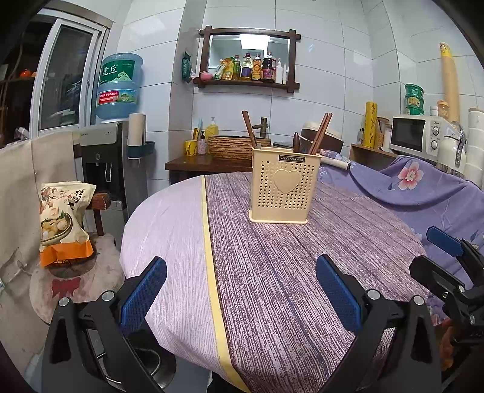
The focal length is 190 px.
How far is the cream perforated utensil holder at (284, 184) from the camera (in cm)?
40.1
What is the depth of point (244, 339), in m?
0.154
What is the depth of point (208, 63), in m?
1.125
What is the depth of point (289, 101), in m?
1.206
